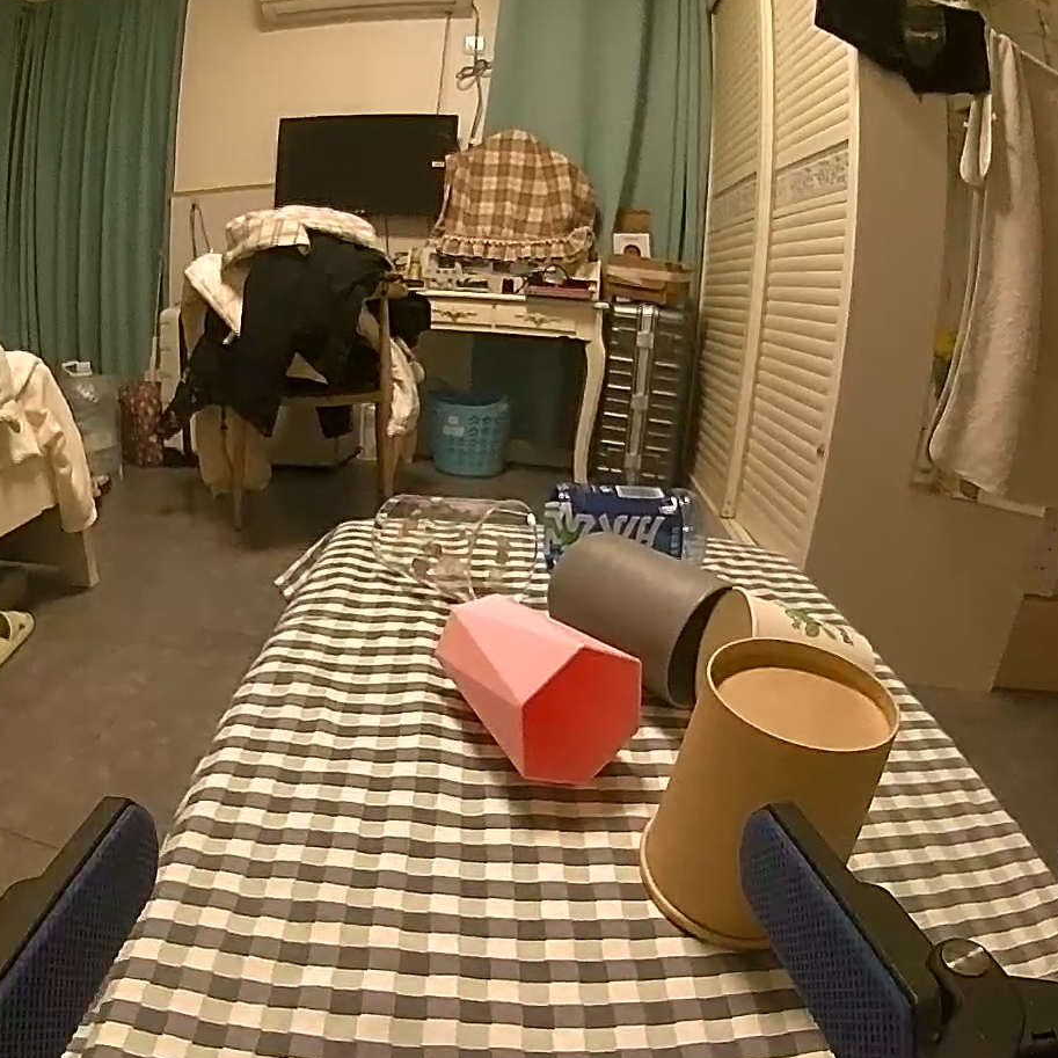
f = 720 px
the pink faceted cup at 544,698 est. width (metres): 0.059
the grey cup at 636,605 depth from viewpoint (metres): 0.361
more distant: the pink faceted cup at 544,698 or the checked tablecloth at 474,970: pink faceted cup
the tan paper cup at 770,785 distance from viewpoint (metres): 0.202
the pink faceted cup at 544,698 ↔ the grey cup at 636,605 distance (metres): 0.104
